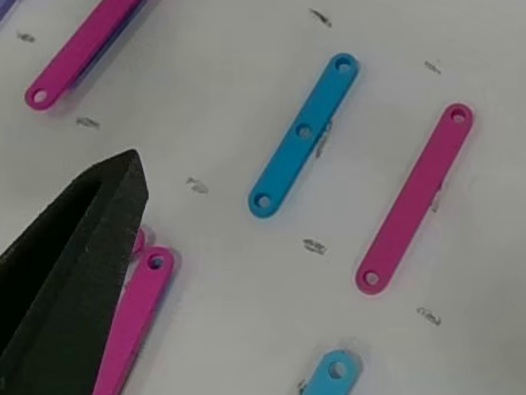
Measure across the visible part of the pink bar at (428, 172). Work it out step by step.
Actual size ≈ 12.9 cm
Opposite edges: (364, 292), (465, 105)
Size in the image = √((465 − 364)² + (292 − 105)²) = 213 px
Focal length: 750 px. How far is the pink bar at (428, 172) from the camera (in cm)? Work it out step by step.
Depth = focal length × actual size / size in the image = 750 × 12.9 / 213 = 45.4 cm
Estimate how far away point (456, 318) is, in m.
0.411
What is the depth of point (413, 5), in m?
0.490
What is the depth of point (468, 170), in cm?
44.4
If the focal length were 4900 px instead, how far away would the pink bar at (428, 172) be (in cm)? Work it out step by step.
Depth = focal length × actual size / size in the image = 4900 × 12.9 / 213 = 296.8 cm
